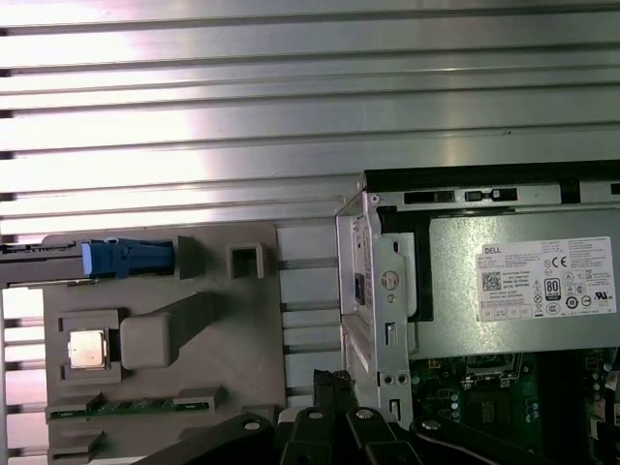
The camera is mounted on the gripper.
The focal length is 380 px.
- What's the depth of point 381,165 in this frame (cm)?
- 36.8cm.
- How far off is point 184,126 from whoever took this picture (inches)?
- 14.4in.
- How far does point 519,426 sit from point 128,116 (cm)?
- 46.6cm.
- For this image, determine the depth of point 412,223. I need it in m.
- 0.197m.
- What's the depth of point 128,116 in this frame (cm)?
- 36.5cm.
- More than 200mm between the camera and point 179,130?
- Yes.
